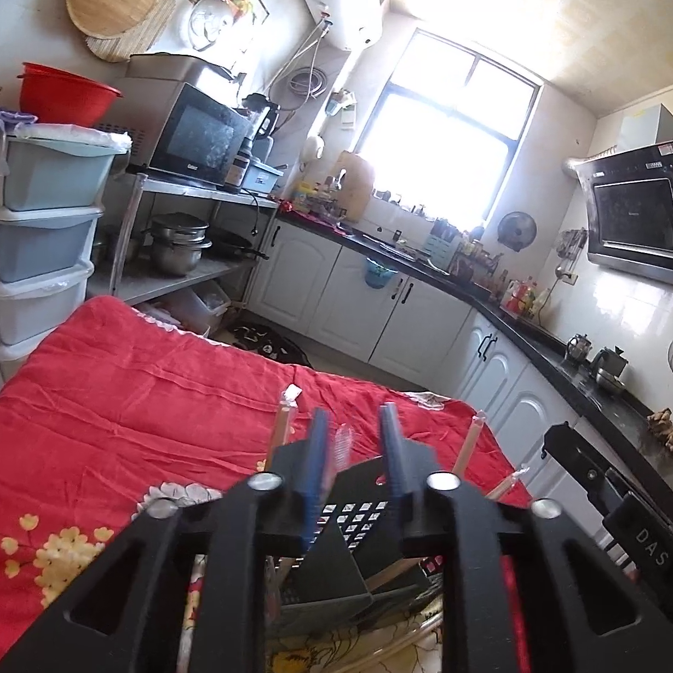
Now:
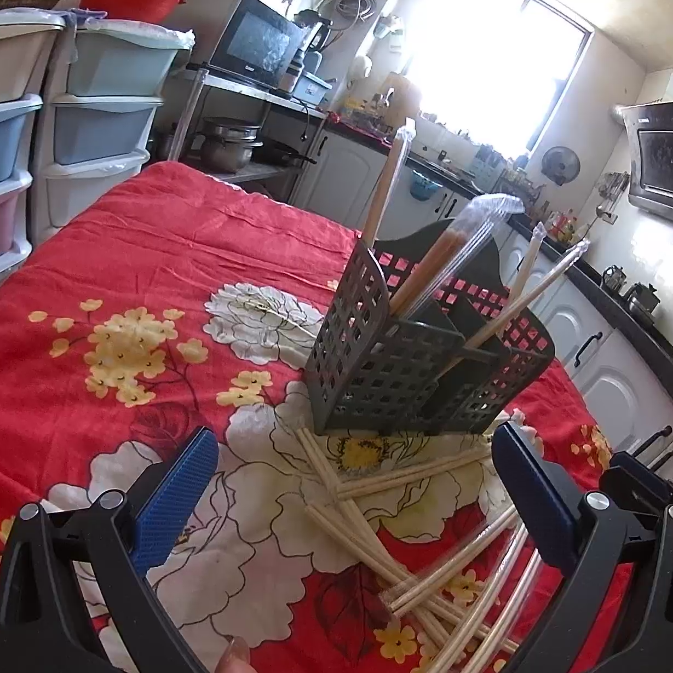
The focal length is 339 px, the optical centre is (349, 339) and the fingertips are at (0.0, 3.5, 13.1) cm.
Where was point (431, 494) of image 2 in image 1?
out of view
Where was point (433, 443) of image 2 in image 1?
[363, 641]
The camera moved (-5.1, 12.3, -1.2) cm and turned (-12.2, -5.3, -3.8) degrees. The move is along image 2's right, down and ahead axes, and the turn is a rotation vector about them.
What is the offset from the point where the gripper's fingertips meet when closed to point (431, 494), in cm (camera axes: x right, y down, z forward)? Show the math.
Same point in image 1: out of view, so can't triangulate
Depth by eye: about 22.4 cm
Right of the camera: about 6.0 cm
Down from the camera: about 11.3 cm
From the fingertips = (right, down, depth) - fingertips = (6.0, 11.3, 22.4) - (0.0, 3.5, 13.1) = (6.0, 7.8, 9.3) cm
If I closed now, would that point be between the fingertips? no
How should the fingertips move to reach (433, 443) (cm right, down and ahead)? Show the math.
Same point in image 1: (363, 641)
Lens distortion: too large to triangulate
Depth by eye: about 25.7 cm
Right of the camera: about 6.7 cm
Down from the camera: about 8.3 cm
From the fingertips = (right, down, depth) - fingertips = (6.7, 8.3, 25.7) - (0.0, 3.5, 13.1) = (6.7, 4.8, 12.6) cm
If I closed now, would that point be between the fingertips? no
